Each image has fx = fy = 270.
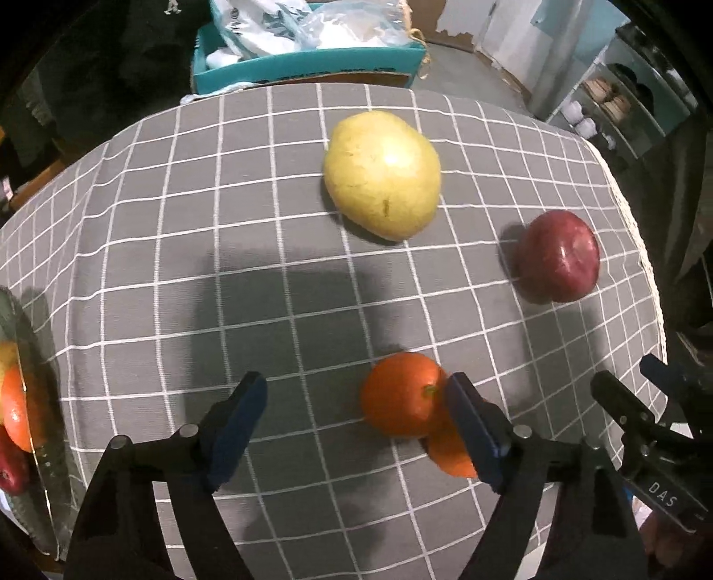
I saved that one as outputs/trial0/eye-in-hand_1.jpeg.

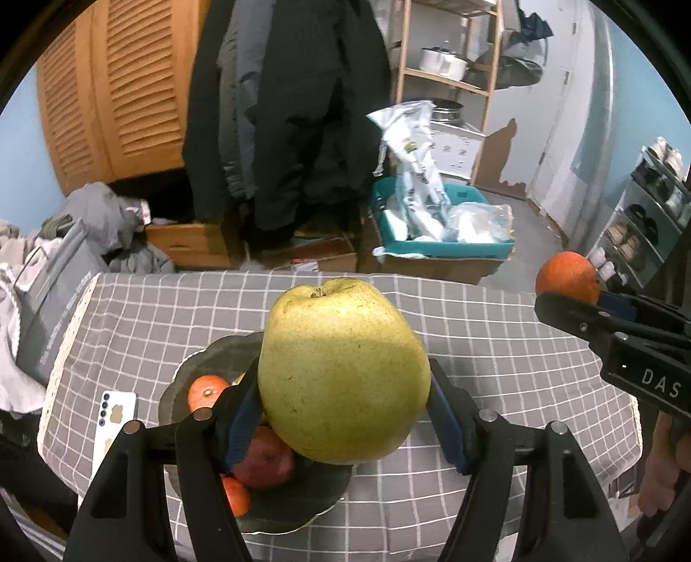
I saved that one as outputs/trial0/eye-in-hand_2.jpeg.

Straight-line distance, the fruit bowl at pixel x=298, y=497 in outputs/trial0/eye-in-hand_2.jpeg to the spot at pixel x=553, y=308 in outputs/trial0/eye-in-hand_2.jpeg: 298 mm.
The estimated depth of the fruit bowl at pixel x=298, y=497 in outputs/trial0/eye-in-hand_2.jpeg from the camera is 226 mm.
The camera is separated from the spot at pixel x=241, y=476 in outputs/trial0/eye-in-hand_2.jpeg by 196 mm.
